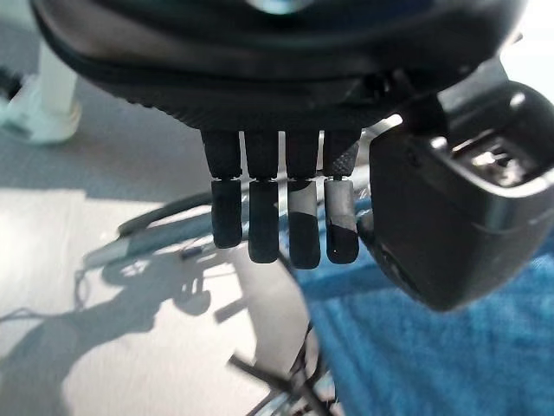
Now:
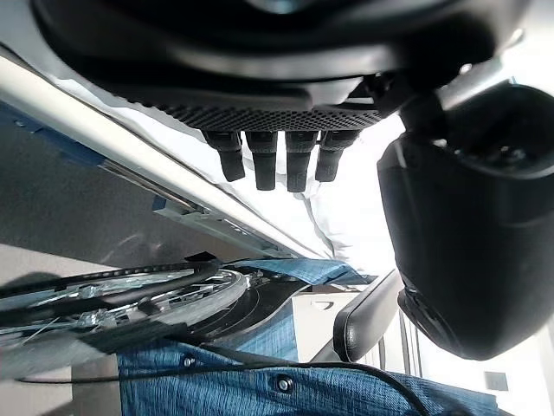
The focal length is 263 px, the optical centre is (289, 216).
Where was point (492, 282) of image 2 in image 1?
on the gripper
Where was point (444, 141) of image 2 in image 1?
on the gripper
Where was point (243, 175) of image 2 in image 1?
moved
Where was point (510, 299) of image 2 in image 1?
on the gripper
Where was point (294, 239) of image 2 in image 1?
hidden
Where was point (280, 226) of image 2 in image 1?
hidden
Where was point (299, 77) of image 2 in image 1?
on the gripper
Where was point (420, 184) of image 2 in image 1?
on the gripper
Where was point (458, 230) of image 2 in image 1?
on the gripper
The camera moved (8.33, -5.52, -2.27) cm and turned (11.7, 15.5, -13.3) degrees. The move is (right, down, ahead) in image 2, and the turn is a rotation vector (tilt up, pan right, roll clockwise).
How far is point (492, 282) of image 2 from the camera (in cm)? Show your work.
Same point in image 1: it moves with the camera, so can't triangulate
Depth ~ 6.3 cm
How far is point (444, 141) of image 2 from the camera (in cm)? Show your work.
Same point in image 1: it moves with the camera, so can't triangulate
Depth ~ 5.9 cm
